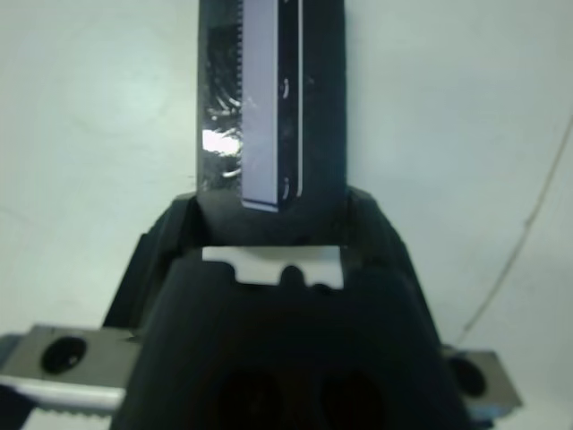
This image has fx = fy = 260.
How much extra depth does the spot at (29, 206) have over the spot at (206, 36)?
2.3 cm
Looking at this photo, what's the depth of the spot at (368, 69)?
12.1 cm
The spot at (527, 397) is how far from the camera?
12.6 cm
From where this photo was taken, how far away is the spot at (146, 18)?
12.0 cm
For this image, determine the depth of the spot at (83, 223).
12.3 cm
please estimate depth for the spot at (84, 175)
12.3 cm
